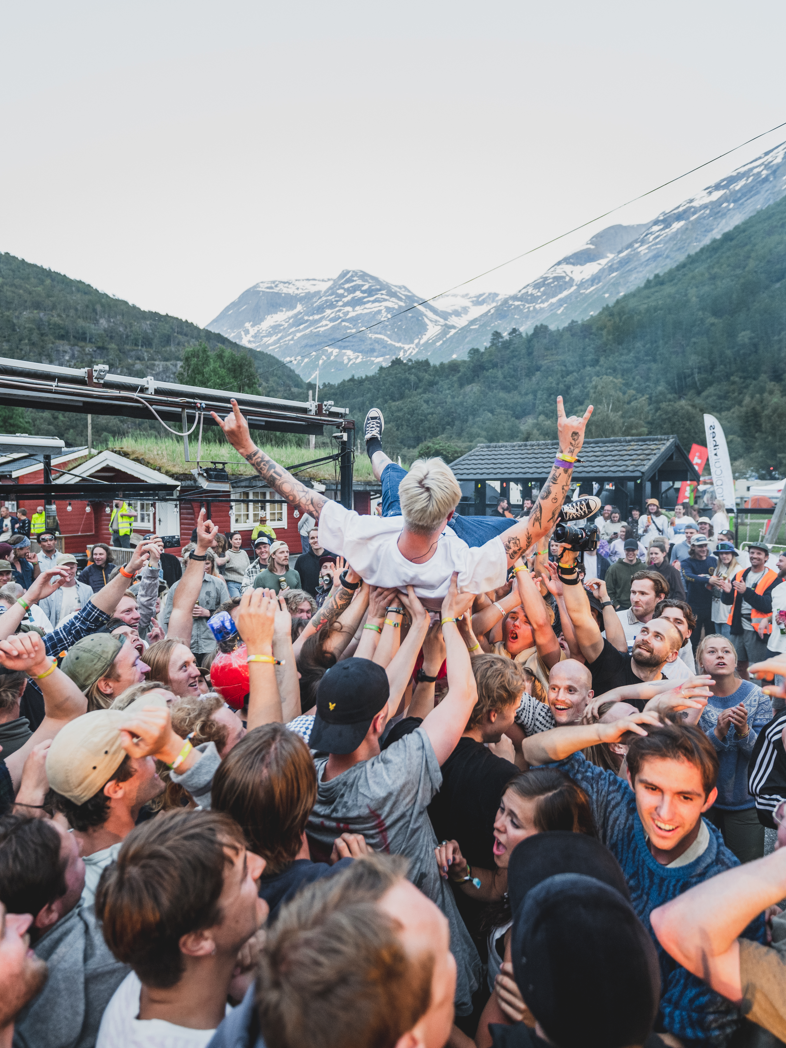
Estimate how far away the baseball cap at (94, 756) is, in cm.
142.0
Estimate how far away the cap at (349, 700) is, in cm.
162.0
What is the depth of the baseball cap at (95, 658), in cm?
188.0
